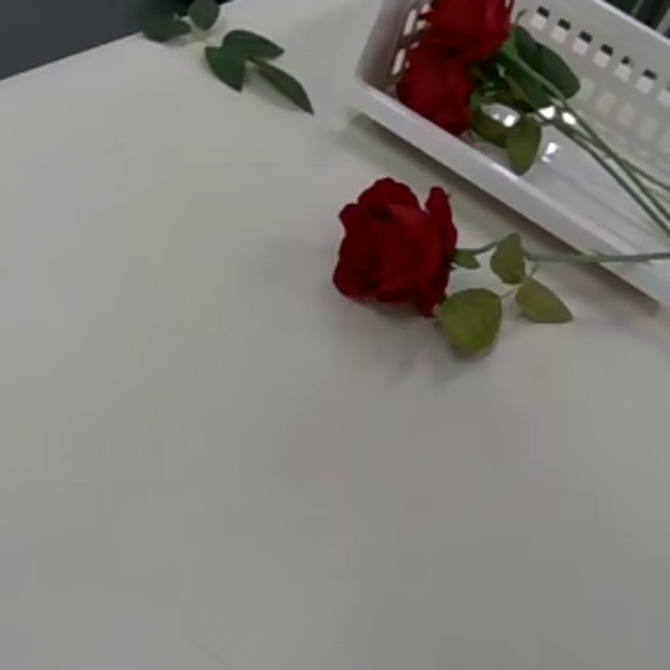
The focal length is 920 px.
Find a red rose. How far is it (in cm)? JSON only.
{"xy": [390, 244], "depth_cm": 59.2}
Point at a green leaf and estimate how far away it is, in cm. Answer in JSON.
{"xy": [472, 322], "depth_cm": 62.1}
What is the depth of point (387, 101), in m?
0.746
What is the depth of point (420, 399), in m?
0.576
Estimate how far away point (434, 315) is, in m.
0.632
